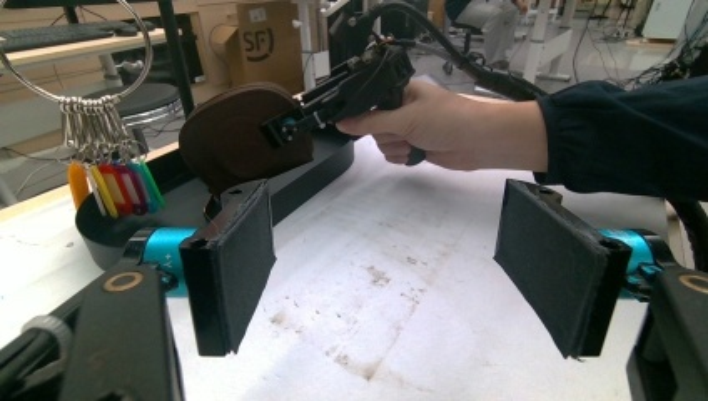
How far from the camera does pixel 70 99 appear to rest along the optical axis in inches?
10.06

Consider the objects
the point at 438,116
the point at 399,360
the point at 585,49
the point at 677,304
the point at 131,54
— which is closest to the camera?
the point at 677,304

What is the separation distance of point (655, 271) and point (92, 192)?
36.4cm

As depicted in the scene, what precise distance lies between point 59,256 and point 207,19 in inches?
102.11

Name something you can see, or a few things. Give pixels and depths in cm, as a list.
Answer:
- pouch [237,134]: 31.2 cm

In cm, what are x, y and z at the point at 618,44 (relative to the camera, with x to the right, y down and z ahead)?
(251.1, -146.0, 338.2)

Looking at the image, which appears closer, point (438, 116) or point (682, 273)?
point (682, 273)

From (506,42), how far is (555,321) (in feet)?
11.544

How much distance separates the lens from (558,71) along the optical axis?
3.119m

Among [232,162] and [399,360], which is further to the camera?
[232,162]

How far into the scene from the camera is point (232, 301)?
7.8 cm

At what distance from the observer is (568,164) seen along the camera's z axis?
0.297m

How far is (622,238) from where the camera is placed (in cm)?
7.9

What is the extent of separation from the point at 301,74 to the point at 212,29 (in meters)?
0.667

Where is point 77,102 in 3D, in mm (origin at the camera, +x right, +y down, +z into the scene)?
(-198, -69, 258)

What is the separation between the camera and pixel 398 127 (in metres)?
0.314

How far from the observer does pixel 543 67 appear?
3.038 m

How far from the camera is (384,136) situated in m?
0.334
